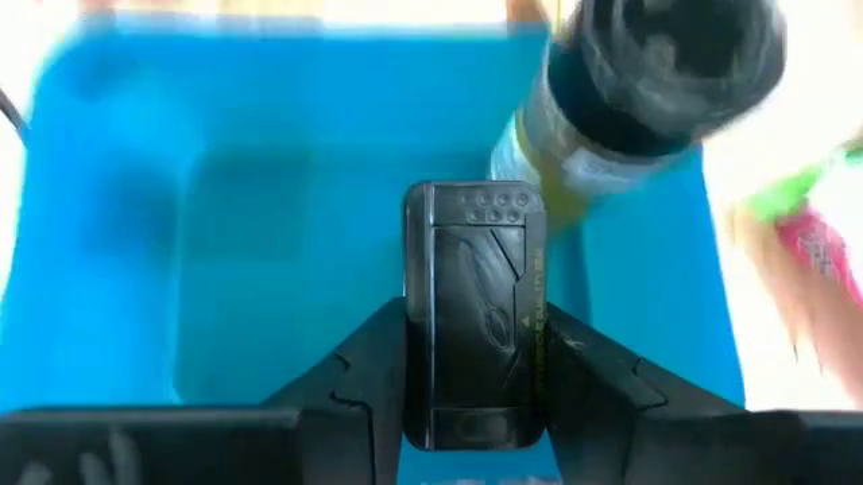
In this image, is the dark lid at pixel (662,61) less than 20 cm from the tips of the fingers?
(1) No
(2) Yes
2
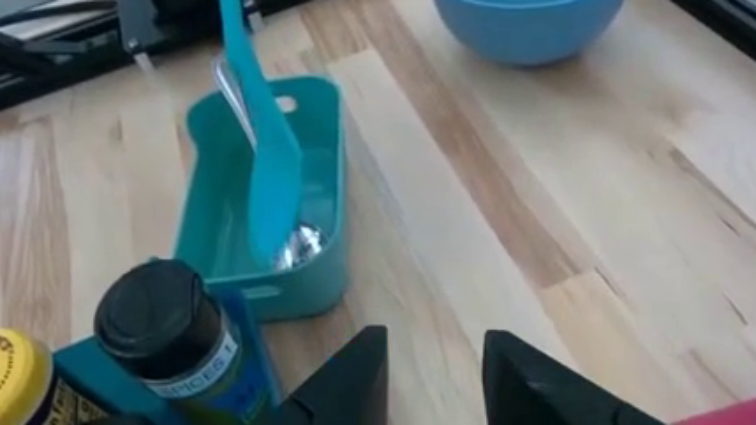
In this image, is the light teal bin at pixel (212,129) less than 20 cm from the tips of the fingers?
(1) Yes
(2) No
2
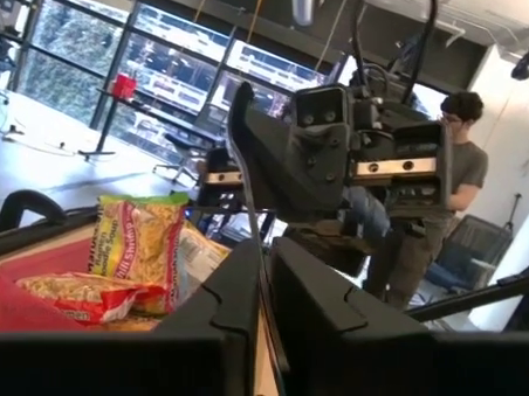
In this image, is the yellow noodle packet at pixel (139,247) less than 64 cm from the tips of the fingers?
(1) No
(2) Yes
2
